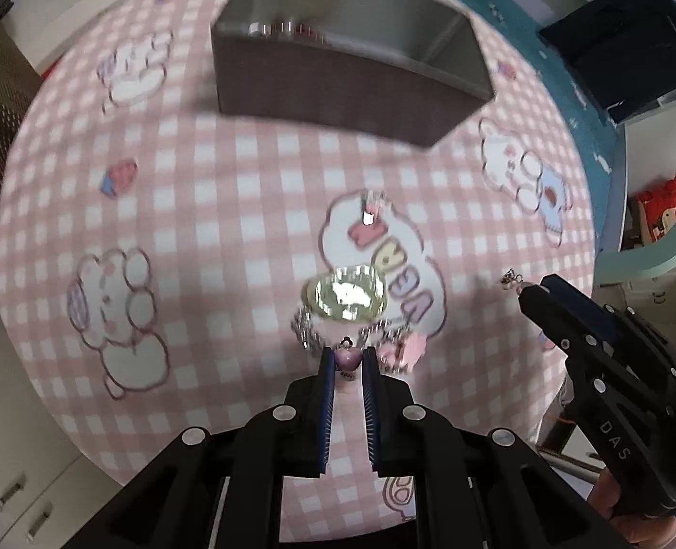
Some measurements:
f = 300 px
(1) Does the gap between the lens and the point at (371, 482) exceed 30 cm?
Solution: No
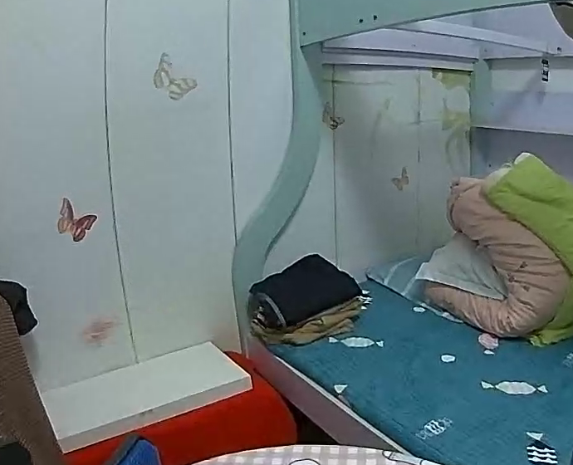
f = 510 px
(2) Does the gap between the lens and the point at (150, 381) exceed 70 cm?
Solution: Yes
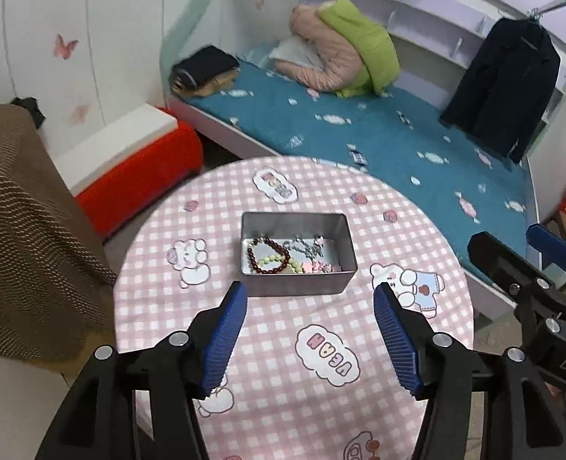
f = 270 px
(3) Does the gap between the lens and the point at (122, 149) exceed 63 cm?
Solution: Yes
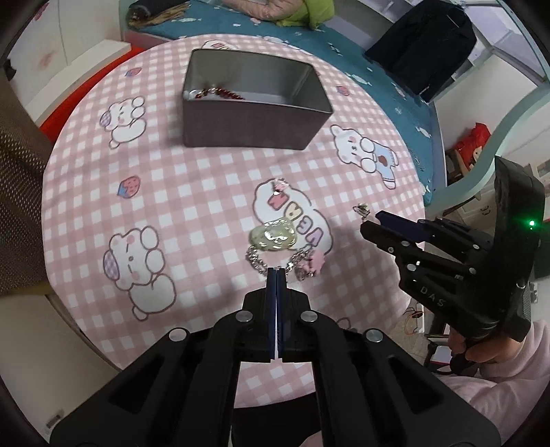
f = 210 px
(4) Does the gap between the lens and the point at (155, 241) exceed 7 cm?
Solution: Yes
